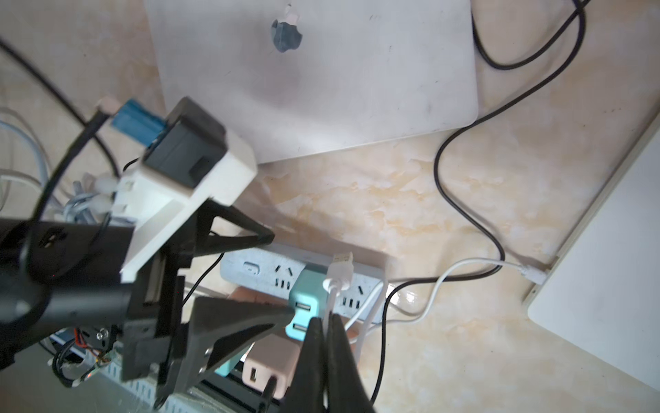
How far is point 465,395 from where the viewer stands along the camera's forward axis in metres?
0.235

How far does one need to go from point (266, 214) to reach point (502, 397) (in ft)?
0.963

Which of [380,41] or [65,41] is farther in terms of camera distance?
[65,41]

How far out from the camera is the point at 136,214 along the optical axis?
5.08 inches

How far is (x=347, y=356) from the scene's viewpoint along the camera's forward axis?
0.237 feet

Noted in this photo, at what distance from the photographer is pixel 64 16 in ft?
0.958

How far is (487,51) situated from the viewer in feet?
0.633

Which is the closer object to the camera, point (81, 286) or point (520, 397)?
point (81, 286)

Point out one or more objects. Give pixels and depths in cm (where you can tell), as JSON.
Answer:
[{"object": "teal adapter", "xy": [303, 303], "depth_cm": 18.5}, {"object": "white laptop", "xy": [607, 303]}]

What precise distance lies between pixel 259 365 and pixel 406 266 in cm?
15.9

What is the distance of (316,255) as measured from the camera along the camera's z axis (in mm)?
241

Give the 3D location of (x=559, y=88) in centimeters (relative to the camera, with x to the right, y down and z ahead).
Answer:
(19.1, -8.4, 18.6)

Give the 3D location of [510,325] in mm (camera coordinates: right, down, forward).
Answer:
(177, 110, 217)

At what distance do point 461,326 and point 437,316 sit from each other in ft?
0.078

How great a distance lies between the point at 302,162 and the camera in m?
0.243

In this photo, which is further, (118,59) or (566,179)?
(118,59)

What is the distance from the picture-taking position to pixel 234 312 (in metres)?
0.145

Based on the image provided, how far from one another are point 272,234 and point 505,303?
0.757ft
